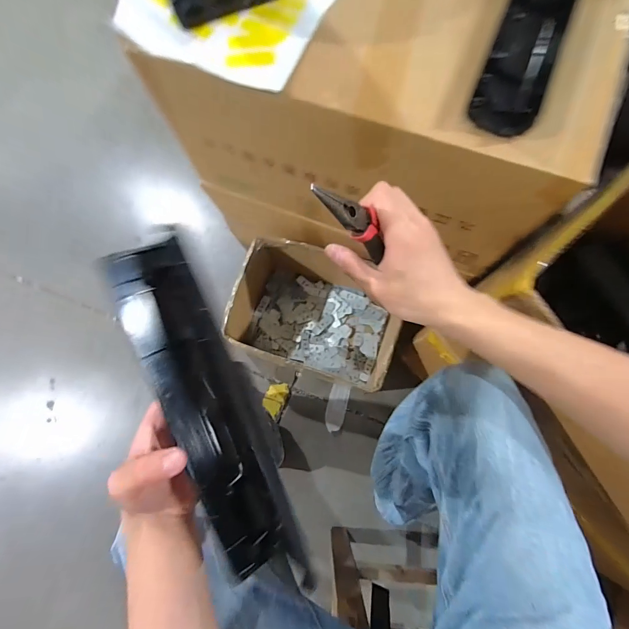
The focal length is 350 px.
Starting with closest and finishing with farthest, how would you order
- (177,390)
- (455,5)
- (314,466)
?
1. (177,390)
2. (455,5)
3. (314,466)

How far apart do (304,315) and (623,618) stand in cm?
85.4

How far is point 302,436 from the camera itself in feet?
2.646

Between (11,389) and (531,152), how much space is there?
1.259 m

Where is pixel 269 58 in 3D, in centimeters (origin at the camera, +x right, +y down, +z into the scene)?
(-5.1, -29.0, 39.4)

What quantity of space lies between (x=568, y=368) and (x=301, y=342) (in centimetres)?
63.1

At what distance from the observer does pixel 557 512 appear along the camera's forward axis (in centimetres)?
33.9

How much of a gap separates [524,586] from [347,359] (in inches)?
20.78

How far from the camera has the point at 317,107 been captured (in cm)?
38.5

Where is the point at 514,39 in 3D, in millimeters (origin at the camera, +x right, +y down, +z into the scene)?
(220, -303, 383)

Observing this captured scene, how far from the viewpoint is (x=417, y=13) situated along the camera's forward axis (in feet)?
1.314

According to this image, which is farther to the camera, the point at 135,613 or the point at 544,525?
the point at 544,525

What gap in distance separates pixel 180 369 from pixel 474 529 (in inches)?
13.29

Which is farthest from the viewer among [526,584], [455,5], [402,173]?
[402,173]

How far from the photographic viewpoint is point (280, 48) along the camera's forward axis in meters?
0.396

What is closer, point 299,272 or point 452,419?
point 452,419

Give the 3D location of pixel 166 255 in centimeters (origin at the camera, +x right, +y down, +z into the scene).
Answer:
(-10.1, -4.0, 23.9)

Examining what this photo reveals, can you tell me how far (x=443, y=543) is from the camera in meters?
0.393

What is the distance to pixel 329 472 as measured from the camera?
787 mm

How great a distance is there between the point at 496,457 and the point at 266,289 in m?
0.619

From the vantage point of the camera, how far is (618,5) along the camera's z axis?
1.276 ft

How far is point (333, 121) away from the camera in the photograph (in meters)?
0.395
